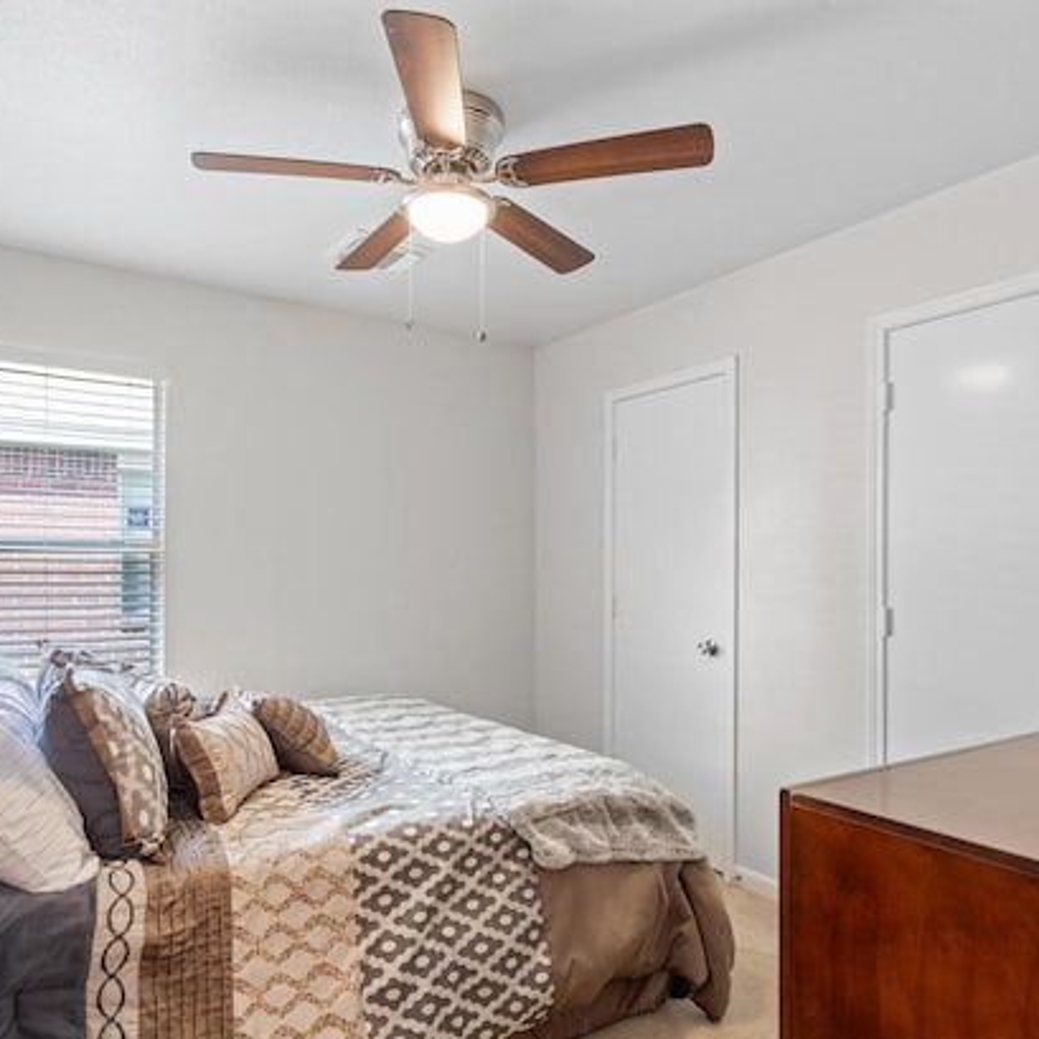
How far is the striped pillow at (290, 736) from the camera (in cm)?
236.7
